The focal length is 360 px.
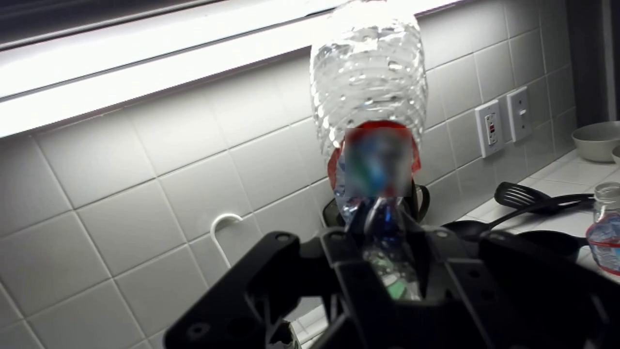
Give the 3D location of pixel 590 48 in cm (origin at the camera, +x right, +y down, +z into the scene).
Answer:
(66.5, -30.9, 85.2)

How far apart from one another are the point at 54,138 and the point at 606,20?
1.11 metres

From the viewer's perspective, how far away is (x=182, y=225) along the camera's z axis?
0.56m

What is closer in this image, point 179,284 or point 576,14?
point 179,284

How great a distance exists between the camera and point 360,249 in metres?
0.14

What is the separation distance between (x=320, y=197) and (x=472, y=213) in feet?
1.26

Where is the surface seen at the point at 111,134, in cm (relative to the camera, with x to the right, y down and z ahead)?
(-28.3, -6.0, 50.0)

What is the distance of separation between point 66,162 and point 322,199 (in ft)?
1.29

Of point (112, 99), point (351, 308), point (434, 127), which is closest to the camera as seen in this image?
point (351, 308)

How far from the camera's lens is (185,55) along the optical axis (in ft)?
1.41

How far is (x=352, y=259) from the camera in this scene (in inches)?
4.27

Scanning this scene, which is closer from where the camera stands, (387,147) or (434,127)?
(387,147)

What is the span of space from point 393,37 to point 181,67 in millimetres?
356

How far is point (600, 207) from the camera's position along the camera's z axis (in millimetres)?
401

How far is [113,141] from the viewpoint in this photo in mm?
503

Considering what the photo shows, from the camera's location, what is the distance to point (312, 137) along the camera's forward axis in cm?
62.1

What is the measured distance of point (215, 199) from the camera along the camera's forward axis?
0.57 meters
